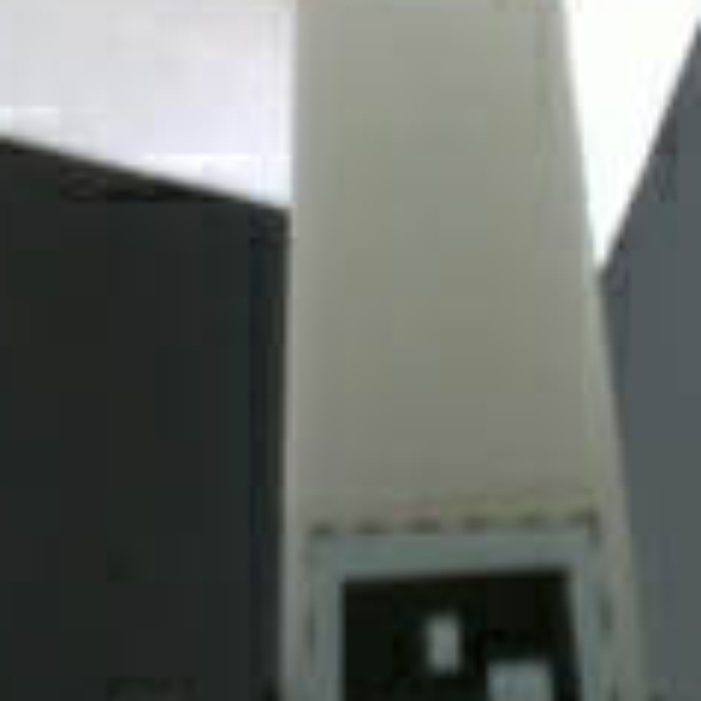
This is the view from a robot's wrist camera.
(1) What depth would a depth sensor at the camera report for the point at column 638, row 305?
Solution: about 0.225 m
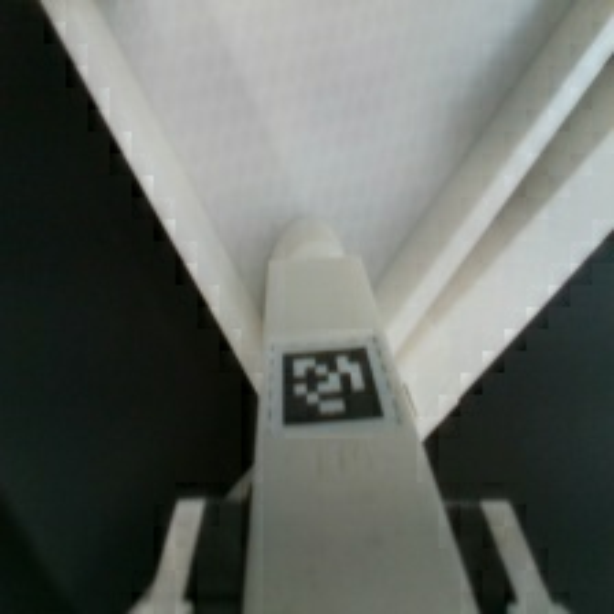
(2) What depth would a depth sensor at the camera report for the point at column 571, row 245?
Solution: about 0.162 m
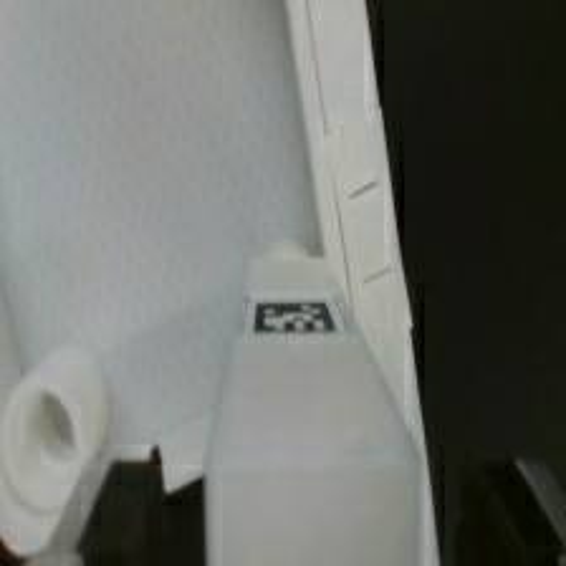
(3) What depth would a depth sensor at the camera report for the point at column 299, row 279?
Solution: about 0.117 m
